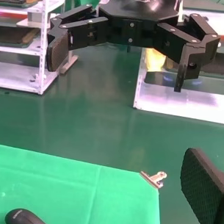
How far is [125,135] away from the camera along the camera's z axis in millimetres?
2236

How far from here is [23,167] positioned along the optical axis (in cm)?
81.5

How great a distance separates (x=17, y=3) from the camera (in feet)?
7.567

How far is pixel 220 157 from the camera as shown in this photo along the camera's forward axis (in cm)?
215.6

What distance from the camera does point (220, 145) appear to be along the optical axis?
89.29 inches

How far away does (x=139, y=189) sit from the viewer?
0.814 metres

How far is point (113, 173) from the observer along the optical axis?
851mm

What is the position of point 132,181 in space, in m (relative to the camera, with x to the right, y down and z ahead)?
(0.051, 0.181, 0.839)

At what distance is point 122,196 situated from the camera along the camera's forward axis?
78.3cm

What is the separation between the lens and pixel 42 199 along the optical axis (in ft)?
2.376

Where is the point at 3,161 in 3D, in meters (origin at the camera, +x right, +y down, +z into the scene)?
(-0.293, 0.132, 0.822)
